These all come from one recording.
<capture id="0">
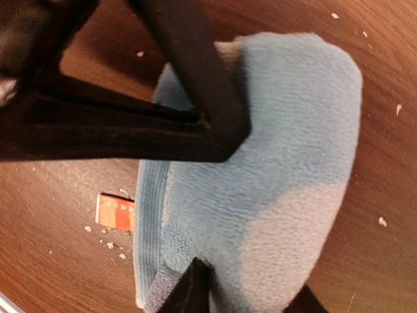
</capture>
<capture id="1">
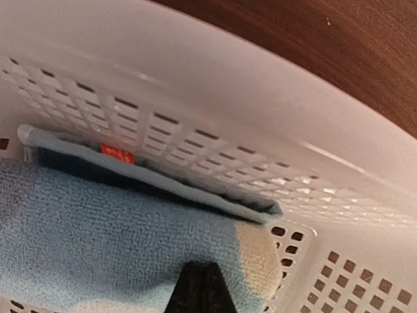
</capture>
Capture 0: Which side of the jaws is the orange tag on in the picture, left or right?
left
